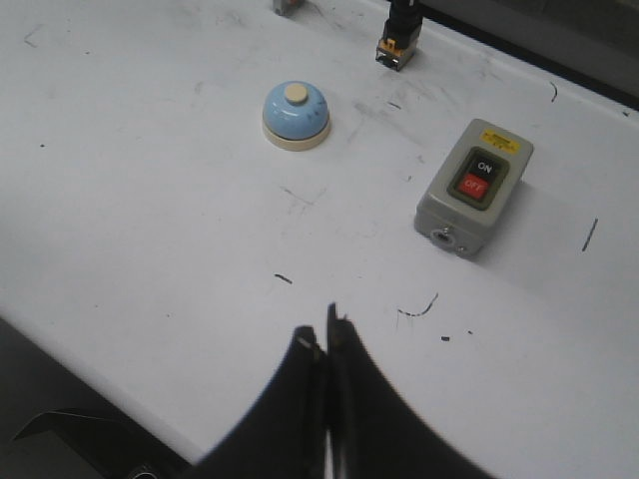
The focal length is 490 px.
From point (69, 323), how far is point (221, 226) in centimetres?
13.1

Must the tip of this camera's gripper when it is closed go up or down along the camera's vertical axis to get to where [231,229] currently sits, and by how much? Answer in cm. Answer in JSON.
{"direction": "up", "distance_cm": 3.1}

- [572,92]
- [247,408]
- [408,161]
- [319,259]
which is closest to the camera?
[247,408]

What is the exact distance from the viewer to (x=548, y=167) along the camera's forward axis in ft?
1.481

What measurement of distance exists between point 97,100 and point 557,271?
1.419ft

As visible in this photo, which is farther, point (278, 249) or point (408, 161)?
point (408, 161)

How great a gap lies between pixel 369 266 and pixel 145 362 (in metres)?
0.181

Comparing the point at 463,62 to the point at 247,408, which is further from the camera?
the point at 463,62

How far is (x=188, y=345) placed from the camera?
0.354 metres

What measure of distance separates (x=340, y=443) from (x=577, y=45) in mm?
516

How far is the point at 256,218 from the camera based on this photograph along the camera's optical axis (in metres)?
0.409

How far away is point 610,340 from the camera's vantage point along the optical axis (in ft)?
1.225

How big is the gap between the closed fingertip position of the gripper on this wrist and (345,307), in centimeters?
26.1

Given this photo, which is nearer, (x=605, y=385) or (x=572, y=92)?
(x=605, y=385)

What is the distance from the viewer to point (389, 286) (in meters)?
0.386

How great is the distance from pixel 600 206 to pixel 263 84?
0.329 meters

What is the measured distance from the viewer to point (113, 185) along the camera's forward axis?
41.7 cm

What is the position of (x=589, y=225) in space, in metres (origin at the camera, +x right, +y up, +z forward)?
(0.233, 0.002, 0.424)

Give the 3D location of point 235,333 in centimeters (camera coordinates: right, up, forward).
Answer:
(-6.0, -7.8, 36.0)

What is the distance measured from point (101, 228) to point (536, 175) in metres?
0.377

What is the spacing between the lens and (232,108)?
466 mm

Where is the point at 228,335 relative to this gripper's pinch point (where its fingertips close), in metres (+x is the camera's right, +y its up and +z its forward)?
(-0.067, -0.047, 0.243)

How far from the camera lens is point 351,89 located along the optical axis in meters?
0.487

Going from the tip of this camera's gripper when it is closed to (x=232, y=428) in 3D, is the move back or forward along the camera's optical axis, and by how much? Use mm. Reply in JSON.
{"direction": "forward", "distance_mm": 212}

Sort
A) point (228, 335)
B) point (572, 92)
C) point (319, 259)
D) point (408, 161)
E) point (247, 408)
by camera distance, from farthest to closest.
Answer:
point (572, 92), point (408, 161), point (319, 259), point (228, 335), point (247, 408)

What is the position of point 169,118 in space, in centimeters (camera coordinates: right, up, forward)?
(-13.6, 10.1, 45.6)

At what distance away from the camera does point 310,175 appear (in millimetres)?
434
